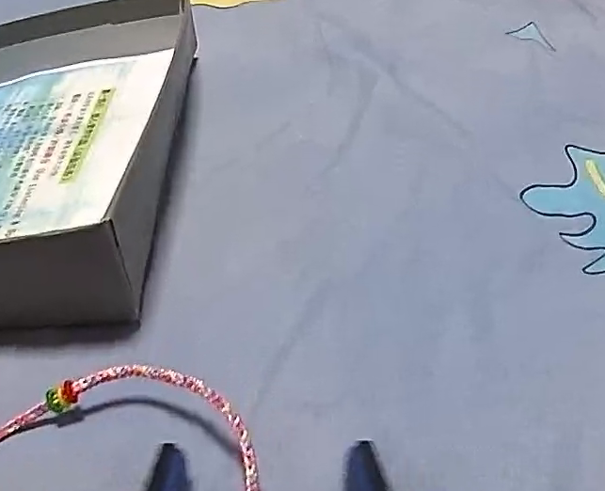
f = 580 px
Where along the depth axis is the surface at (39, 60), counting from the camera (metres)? approximately 0.28 metres
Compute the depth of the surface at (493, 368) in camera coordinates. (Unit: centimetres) approximately 14 centimetres
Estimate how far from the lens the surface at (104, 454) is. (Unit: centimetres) approximately 12 centimetres
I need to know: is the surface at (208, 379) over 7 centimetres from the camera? yes
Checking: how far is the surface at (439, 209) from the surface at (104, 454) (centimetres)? approximately 13 centimetres
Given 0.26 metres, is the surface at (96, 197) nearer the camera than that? yes
